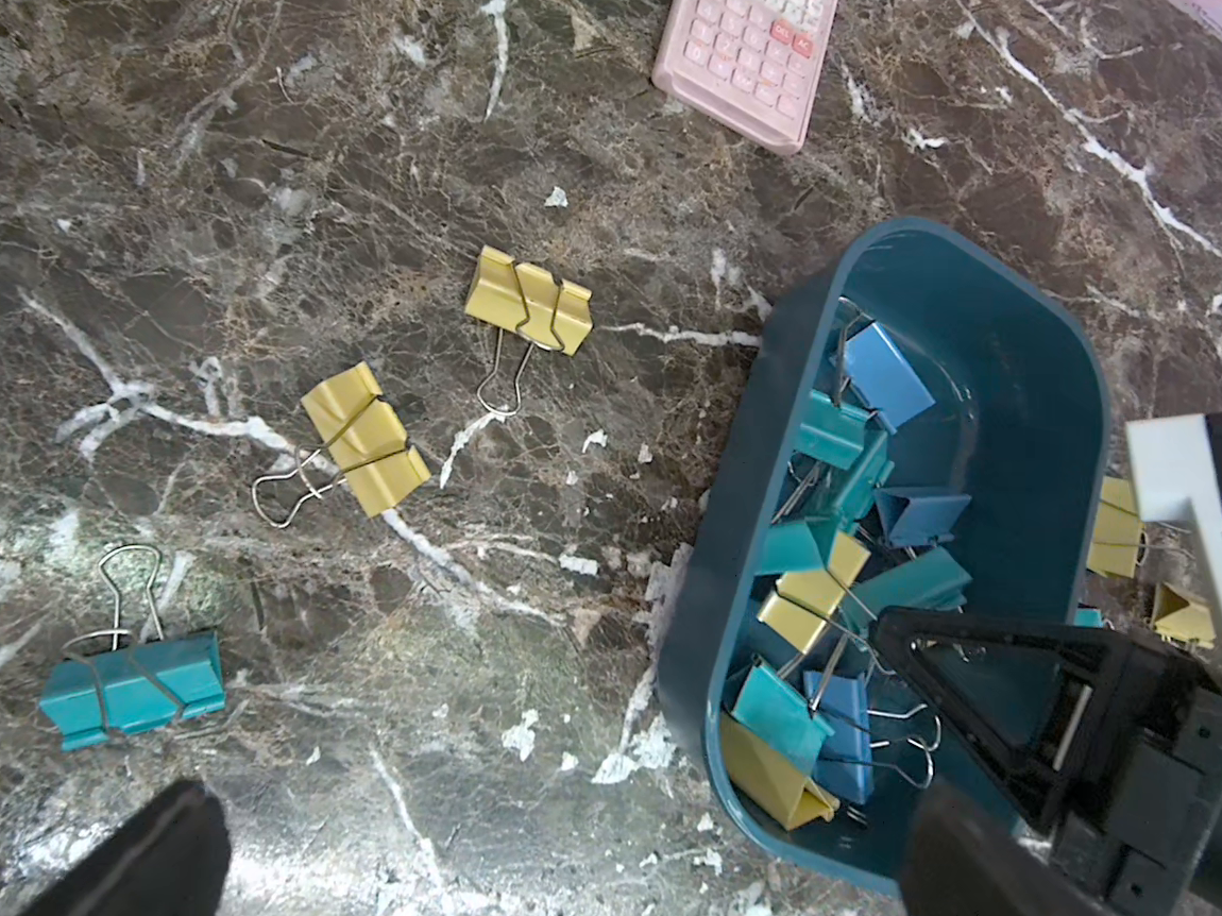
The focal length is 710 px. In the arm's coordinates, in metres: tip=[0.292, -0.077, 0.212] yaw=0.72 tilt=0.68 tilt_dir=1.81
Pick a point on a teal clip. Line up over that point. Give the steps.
Teal clip: at (133, 692)
Where the gripper would land: (383, 617)
Error right in the image ≈ -0.082 m
Error up in the image ≈ -0.017 m
Image right, in the arm's axes = (cos(yaw), sin(yaw)) = (cos(0.72), sin(0.72)) = (0.752, 0.659)
Image up, in the arm's axes = (-sin(yaw), cos(yaw)) = (-0.659, 0.752)
Move = error right × image right + error up × image up = -0.082 × (0.752, 0.659) + (-0.017) × (-0.659, 0.752) = (-0.050, -0.067) m
Target = tip + move = (0.292, -0.077) + (-0.050, -0.067) = (0.242, -0.144) m
Distance to move = √((-0.050)² + (-0.067)²) = 0.084 m
Lined up to begin with (within 0.02 m)? 0.084 ≥ 0.02, so no
